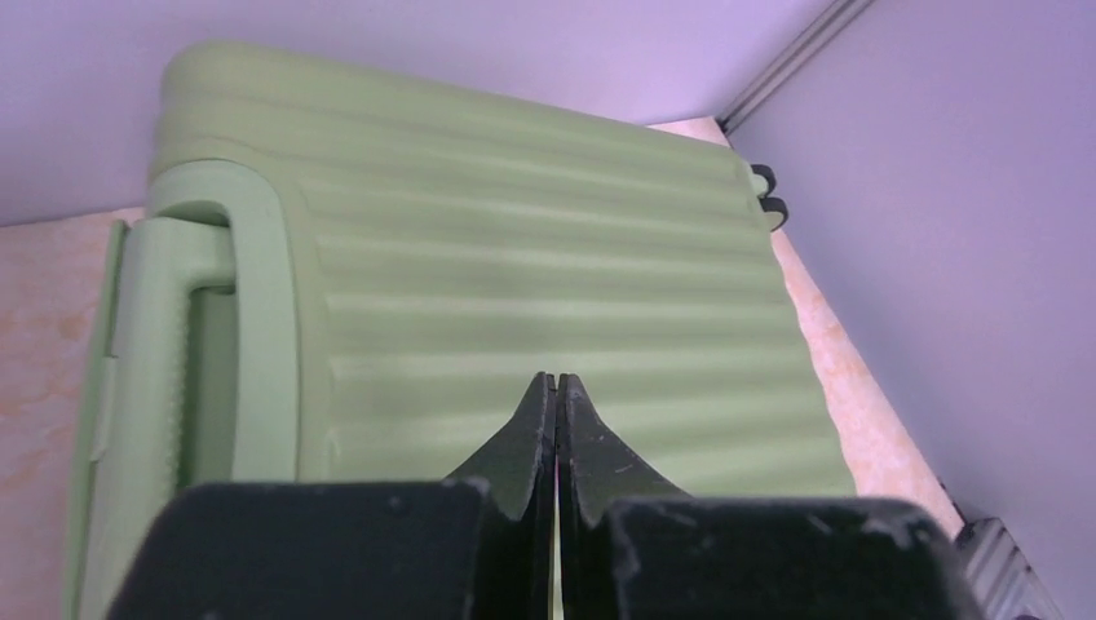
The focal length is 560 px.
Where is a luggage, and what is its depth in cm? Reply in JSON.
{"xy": [416, 239], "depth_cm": 28.1}
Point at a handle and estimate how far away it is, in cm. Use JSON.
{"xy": [176, 261], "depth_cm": 22.3}
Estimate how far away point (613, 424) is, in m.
0.291
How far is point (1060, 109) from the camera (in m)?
0.619
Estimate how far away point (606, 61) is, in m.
0.615
